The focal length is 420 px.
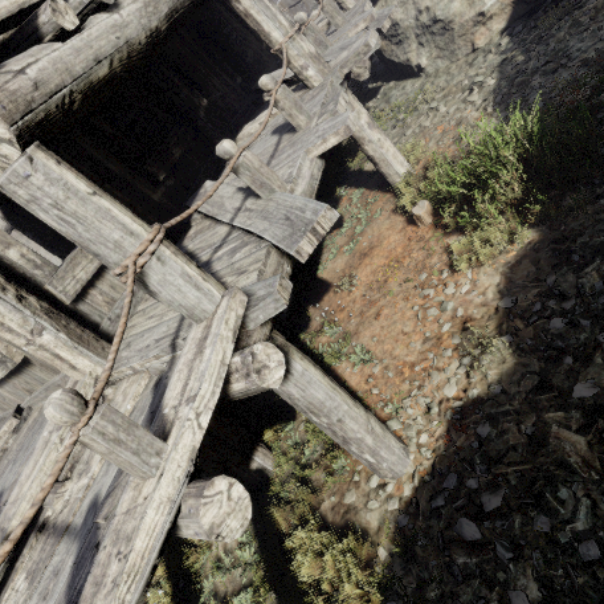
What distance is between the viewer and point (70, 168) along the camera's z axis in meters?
2.83

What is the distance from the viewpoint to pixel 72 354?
4154 mm

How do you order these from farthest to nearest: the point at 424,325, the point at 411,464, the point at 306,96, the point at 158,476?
the point at 306,96 → the point at 424,325 → the point at 411,464 → the point at 158,476

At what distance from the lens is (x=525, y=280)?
4.63 m

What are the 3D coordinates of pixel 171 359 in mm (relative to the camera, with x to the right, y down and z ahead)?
(-1149, 505, 3604)

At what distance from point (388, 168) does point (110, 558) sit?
642 cm

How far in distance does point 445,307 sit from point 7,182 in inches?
175

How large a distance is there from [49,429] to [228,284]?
2386mm

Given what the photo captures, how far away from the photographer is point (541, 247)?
474 centimetres

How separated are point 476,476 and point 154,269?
321 centimetres

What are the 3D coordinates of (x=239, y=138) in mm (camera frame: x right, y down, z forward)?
(-1088, -2752, 7146)

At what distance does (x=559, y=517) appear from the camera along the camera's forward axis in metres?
3.21

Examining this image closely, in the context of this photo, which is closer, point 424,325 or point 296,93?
point 424,325

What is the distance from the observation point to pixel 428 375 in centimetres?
474

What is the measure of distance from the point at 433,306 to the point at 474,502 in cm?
227

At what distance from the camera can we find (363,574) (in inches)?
148

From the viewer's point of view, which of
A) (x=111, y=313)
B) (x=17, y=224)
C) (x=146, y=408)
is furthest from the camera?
(x=17, y=224)

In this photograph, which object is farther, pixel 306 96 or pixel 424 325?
pixel 306 96

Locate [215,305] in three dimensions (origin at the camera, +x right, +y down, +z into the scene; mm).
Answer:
(-676, 28, 3206)

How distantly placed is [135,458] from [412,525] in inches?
107

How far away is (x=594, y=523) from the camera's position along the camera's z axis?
3.06m

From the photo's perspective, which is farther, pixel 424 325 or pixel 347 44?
pixel 347 44

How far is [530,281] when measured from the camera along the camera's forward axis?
457cm
